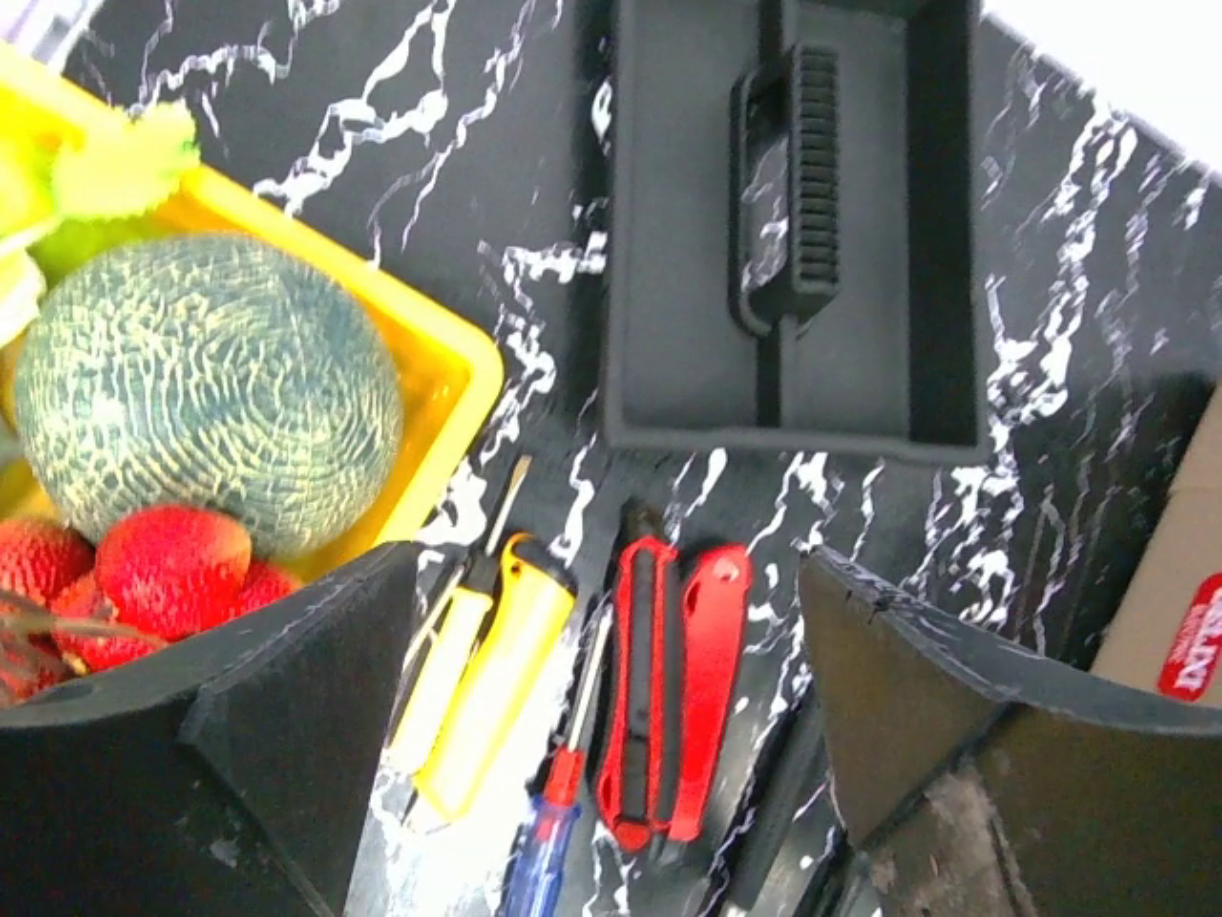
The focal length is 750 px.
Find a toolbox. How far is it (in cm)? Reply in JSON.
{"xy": [850, 352], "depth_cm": 41.1}
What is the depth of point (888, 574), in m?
0.41
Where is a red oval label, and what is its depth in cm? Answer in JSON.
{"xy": [1190, 658], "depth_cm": 38.1}
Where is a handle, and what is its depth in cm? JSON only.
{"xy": [422, 721], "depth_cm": 32.3}
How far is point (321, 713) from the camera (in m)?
0.10
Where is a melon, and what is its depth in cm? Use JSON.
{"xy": [201, 371], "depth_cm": 21.3}
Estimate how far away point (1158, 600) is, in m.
0.42
